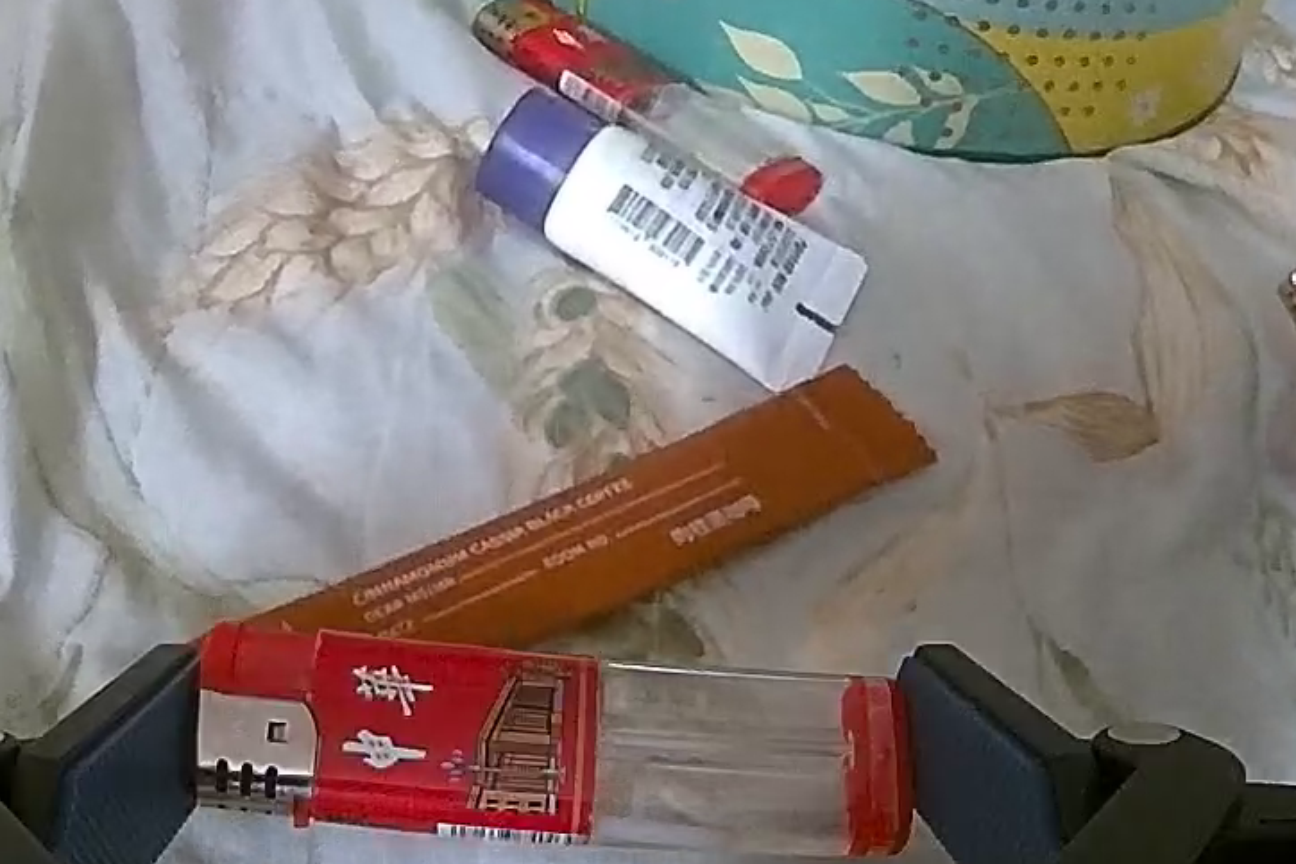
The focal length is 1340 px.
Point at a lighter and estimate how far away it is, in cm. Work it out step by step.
Pixel: (308, 725)
Endpoints: (199, 718), (908, 778)
Span in pixels = sqrt((908 - 199)^2 + (778 - 718)^2) = 712 px
Real span ≈ 7.4 cm
Depth = focal length * real span / span in pixels = 1340 * 7.4 / 712 = 13.9 cm
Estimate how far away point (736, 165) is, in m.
0.264
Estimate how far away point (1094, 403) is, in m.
0.236
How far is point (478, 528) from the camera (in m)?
0.199
